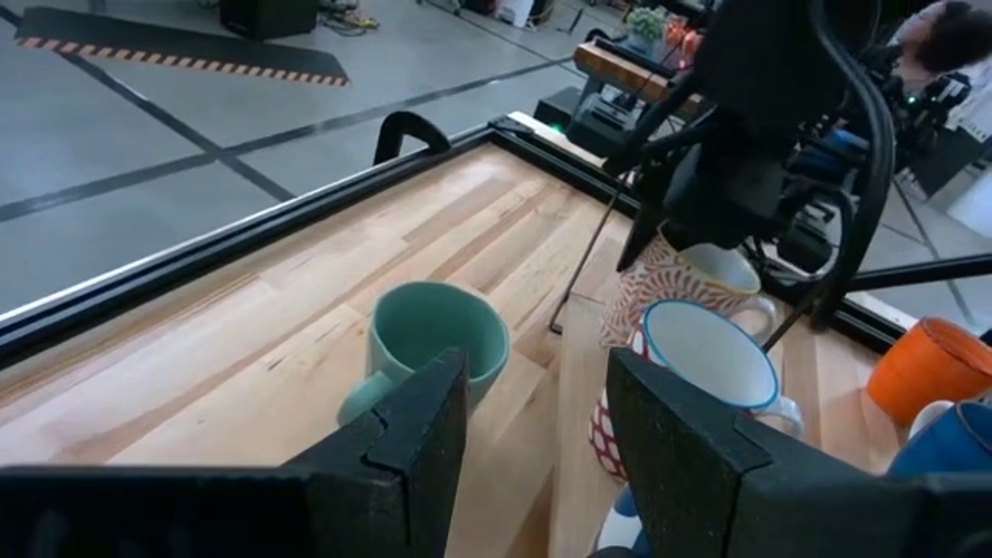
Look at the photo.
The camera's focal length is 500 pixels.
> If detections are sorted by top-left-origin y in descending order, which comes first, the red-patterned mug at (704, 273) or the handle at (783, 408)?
The handle
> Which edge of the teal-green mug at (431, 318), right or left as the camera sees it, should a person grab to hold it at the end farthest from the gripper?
Left
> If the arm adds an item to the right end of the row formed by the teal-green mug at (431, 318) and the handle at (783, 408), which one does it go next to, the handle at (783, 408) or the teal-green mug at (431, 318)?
The handle
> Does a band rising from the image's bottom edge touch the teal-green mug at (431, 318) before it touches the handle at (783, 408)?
No
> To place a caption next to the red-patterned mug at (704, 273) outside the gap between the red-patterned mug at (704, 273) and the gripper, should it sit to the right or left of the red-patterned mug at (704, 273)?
Right
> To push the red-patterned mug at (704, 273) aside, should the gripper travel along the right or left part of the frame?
Right
